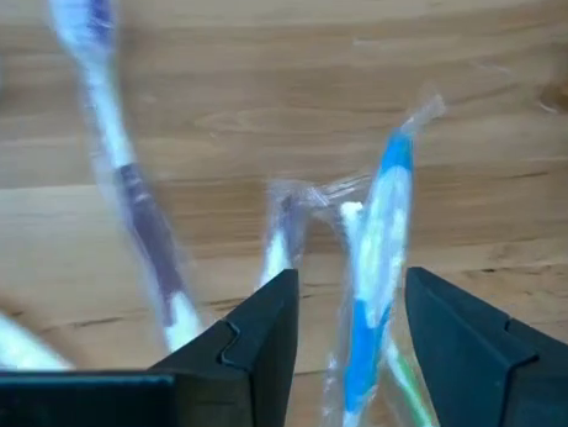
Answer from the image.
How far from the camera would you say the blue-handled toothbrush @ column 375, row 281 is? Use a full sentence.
Along the camera's viewing axis, the blue-handled toothbrush @ column 375, row 281 is 5.7 inches out.

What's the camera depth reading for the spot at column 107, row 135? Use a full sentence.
The spot at column 107, row 135 appears at a camera distance of 5.9 inches.

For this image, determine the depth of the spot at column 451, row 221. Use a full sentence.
Judging by eye, the spot at column 451, row 221 is 6.1 inches from the camera.

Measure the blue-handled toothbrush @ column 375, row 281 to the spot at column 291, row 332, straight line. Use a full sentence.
Measured in 3D, the distance from the blue-handled toothbrush @ column 375, row 281 to the spot at column 291, row 332 is 2.5 inches.

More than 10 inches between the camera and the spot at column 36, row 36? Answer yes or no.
no

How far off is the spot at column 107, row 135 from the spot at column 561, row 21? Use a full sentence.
As the crow flies, the spot at column 561, row 21 to the spot at column 107, row 135 is 6.5 inches.

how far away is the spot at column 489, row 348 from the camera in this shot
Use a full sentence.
The distance from the camera to the spot at column 489, row 348 is 2.4 inches.

